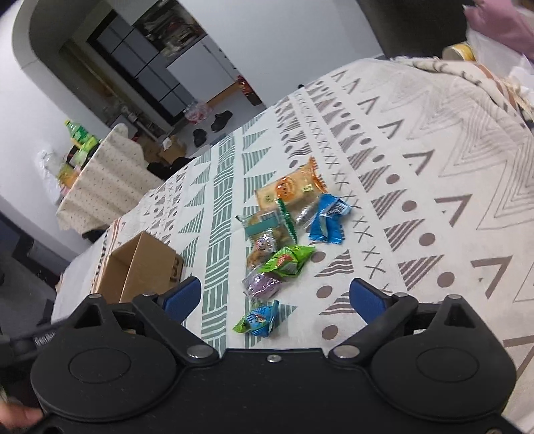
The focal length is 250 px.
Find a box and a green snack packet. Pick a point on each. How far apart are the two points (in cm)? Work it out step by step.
Box: pixel (143, 264), depth ≈ 35.2 cm
Green snack packet: pixel (288, 261), depth ≈ 27.7 cm
Offset across the image ≈ 22.4 cm
Depth offset = 35.2 - 27.7 = 7.5 cm
Straight-line distance = sqrt(offset across the image^2 + depth offset^2) = sqrt(22.4^2 + 7.5^2) = 23.6 cm
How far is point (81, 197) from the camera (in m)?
0.830
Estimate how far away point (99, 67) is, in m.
2.262
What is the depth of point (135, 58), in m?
2.354
